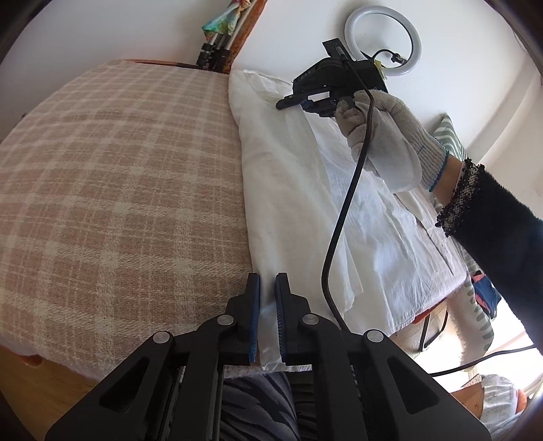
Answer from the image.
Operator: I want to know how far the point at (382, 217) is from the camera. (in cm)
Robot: 27.5
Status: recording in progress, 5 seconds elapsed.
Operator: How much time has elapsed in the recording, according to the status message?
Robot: The status message says 5 seconds have elapsed.
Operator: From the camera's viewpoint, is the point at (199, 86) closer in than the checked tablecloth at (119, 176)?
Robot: nope
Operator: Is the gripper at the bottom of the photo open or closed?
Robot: Nearly closed
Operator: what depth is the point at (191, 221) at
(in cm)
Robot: 14.1
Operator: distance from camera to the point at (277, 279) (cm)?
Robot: 11.8
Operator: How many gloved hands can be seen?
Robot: There is one gloved hand.
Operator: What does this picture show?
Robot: A dark gripper reaches toward a white cloth lying on a brown checked surface, while a person in a dark sleeve and a pale glove holds a black device at the cloth's far end.
